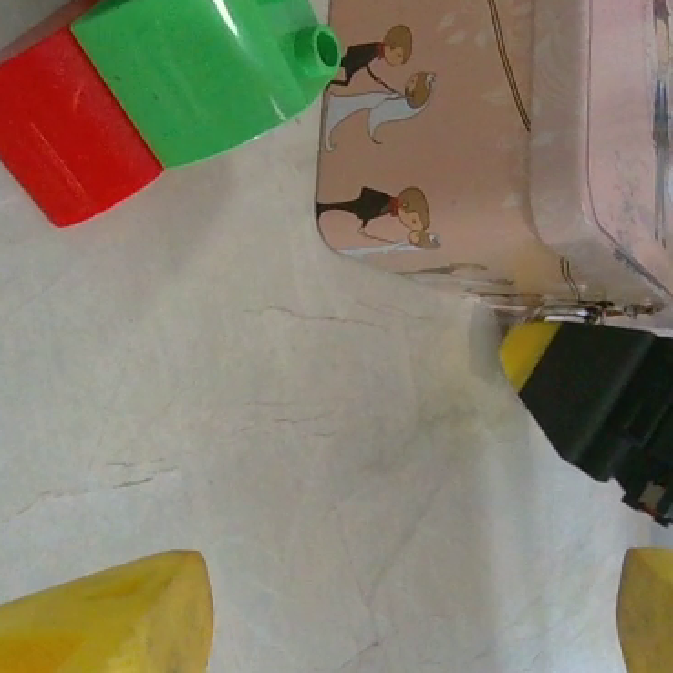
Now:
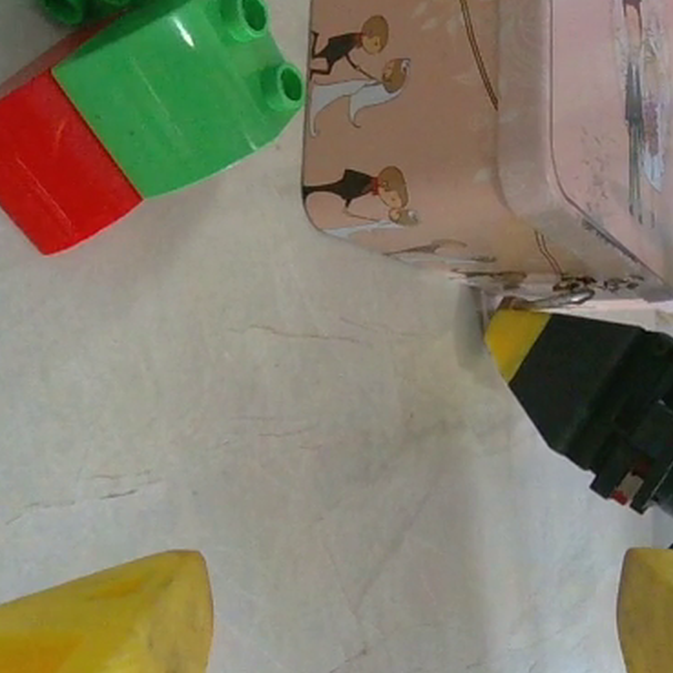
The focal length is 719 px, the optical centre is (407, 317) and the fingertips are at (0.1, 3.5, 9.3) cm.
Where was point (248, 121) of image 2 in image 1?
[279, 87]
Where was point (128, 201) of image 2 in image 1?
[149, 171]
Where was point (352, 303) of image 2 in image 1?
[369, 287]
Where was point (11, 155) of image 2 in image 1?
[25, 119]
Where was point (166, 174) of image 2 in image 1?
[190, 143]
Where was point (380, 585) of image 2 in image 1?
[392, 575]
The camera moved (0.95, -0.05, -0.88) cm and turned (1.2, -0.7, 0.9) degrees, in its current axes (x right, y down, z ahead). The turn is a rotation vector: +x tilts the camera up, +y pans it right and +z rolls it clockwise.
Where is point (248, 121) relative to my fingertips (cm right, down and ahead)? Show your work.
Same point in image 1: (279, 87)
Lens distortion: small
Without the rotation = (279, 87) rotated by (-1.2, 0.7, -0.9) degrees = (285, 106)
Disparity in x = 285 - 248 = 37 px
Pixels from centre = 285 - 407 = -122 px
Depth = (focal length · move right - pixels from centre · move ahead) / disparity = (719 · 0.95 - (-122) · (-0.88)) / 37 = (683.05 - 107.36) / 37 = 575.69 / 37 = 15.6 cm
Right of the camera = (x - centre x) · depth / focal length = (248 - 407) · 15.6 / 719 = -3.4 cm
Down from the camera = (y - centre y) · depth / focal length = (121 - 317) · 15.6 / 719 = -4.3 cm
From the fingertips = (right, down, depth) - fingertips = (-3.4, -4.3, 15.6) - (0.1, 3.5, 9.3) = (-3.5, -7.8, 6.3) cm
Between the fingers? no
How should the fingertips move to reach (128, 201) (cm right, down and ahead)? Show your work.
Same point in image 1: (149, 171)
Lens distortion: small
Without the rotation = (149, 171) rotated by (-1.2, 0.7, -0.9) degrees = (158, 191)
Disparity in x = 158 - 128 = 30 px
Pixels from centre = 158 - 407 = -249 px
Depth = (focal length · move right - pixels from centre · move ahead) / disparity = (719 · 0.95 - (-249) · (-0.88)) / 30 = (683.05 - 219.12) / 30 = 463.93 / 30 = 15.5 cm
Right of the camera = (x - centre x) · depth / focal length = (128 - 407) · 15.5 / 719 = -6.0 cm
Down from the camera = (y - centre y) · depth / focal length = (201 - 317) · 15.5 / 719 = -2.5 cm
From the fingertips = (right, down, depth) - fingertips = (-6.0, -2.5, 15.5) - (0.1, 3.5, 9.3) = (-6.1, -6.0, 6.2) cm
Between the fingers? no
